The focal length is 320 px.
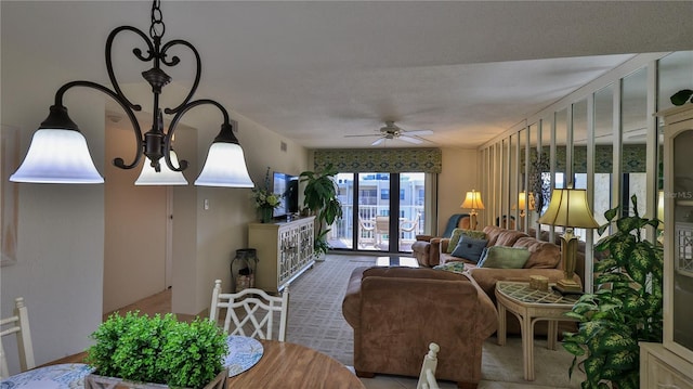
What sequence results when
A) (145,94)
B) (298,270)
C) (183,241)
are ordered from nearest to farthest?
(145,94) < (183,241) < (298,270)

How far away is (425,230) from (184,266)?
5052 mm

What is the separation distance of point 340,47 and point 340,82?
133 cm

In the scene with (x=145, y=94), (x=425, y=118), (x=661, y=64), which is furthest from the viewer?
(x=425, y=118)

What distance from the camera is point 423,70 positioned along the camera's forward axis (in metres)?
2.63

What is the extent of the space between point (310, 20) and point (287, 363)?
147 cm

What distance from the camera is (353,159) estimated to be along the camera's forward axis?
712 centimetres

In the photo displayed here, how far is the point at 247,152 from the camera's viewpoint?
430 cm

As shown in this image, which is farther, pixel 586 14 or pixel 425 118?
pixel 425 118

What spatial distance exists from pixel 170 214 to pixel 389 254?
4.49 metres

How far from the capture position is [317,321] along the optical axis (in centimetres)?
351

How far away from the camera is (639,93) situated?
2.42 metres

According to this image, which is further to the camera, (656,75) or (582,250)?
(582,250)

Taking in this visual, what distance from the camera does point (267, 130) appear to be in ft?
16.4

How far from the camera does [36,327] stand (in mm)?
1828

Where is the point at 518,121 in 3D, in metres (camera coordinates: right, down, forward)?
(2.34, -0.99, 4.37)

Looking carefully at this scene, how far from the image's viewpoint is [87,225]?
2.11 m

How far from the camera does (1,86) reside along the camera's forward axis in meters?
1.65

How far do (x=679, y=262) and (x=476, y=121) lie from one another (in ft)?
10.5

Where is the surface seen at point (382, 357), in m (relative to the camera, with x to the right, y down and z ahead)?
(0.27, 1.20, 2.37)

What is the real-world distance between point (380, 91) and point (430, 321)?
83.9 inches

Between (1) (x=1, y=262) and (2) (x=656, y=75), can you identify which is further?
(2) (x=656, y=75)

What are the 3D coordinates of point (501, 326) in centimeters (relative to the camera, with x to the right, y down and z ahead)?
(145, 123, 298)
